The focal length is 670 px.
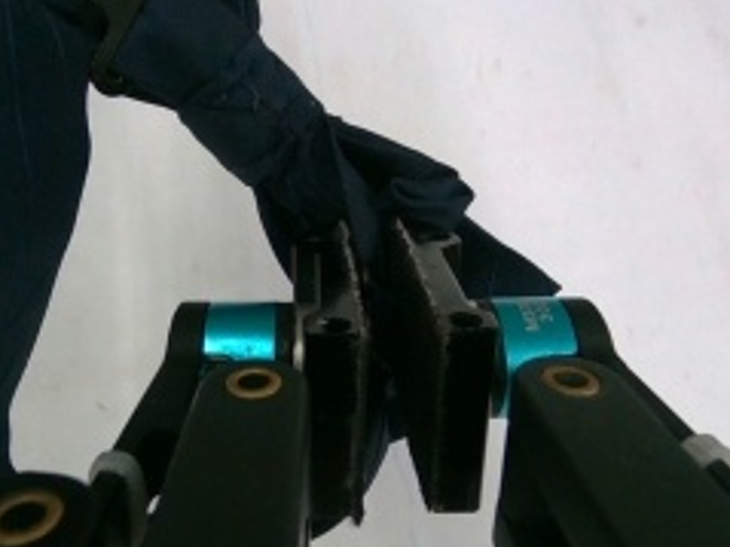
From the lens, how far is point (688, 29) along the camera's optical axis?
0.288 meters

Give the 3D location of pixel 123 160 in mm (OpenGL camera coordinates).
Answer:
(-77, 36, -204)

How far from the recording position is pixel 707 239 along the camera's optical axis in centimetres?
25.0

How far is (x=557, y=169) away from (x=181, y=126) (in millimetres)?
133

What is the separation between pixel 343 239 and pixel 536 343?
2.9cm

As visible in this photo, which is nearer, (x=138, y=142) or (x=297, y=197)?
(x=297, y=197)

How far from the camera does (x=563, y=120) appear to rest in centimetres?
25.4

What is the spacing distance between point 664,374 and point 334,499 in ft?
0.572

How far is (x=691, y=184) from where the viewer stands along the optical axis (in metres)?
0.258

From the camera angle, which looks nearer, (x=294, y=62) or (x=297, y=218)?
(x=297, y=218)

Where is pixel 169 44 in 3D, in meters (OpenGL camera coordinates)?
(-0.025, 0.030, -0.083)

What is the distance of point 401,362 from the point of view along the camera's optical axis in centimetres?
9.0

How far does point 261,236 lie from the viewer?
0.678 feet

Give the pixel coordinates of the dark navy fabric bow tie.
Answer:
(111, 71)

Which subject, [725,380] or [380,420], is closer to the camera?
[380,420]

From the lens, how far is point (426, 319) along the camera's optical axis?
81 millimetres

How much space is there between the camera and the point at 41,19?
0.247 ft

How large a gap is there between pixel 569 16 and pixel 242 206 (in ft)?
0.528
